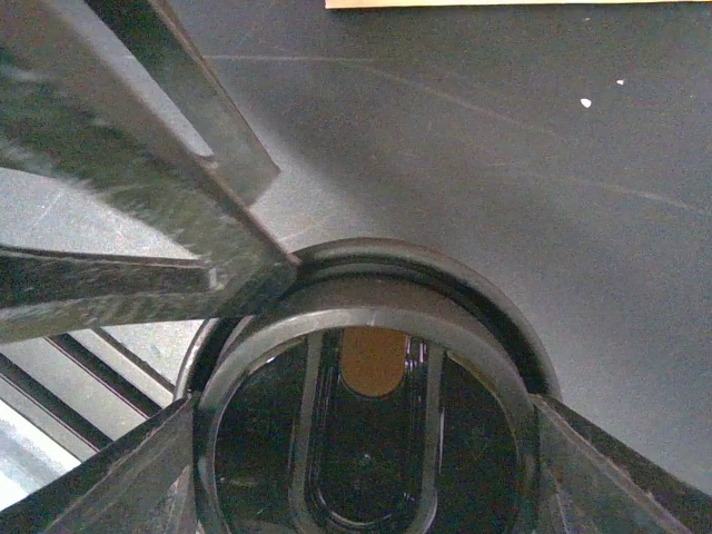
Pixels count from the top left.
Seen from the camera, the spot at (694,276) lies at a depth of 0.196 meters.
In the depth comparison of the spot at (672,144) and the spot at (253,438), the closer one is the spot at (253,438).
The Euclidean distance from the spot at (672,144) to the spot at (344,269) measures 0.184 meters.
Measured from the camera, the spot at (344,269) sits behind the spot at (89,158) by 0.044 meters.
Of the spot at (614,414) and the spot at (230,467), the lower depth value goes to the spot at (230,467).
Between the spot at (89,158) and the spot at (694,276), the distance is 0.237 meters.
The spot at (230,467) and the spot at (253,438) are 0.007 meters apart.
